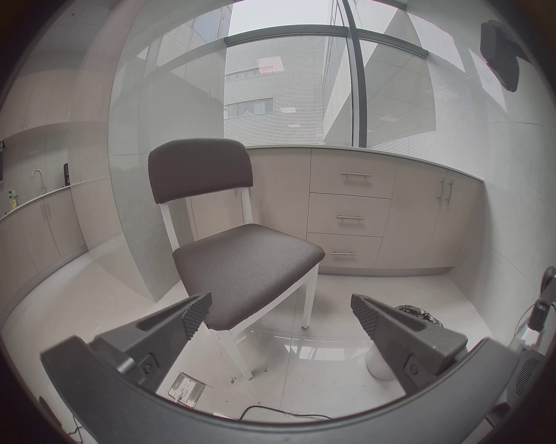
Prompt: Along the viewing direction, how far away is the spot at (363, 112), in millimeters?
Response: Approx. 878 millimetres

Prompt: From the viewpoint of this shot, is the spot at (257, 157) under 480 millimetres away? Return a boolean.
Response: False

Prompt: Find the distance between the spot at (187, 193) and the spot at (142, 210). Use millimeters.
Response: Approx. 412 millimetres

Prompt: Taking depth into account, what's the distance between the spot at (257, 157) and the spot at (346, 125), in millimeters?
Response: Approx. 830 millimetres

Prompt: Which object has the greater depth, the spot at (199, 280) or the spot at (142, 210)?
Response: The spot at (142, 210)

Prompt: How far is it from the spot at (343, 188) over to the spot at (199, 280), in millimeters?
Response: Approx. 723 millimetres

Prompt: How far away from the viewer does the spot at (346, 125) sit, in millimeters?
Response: Approx. 1013 millimetres

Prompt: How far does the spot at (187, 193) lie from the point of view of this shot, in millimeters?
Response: Approx. 454 millimetres

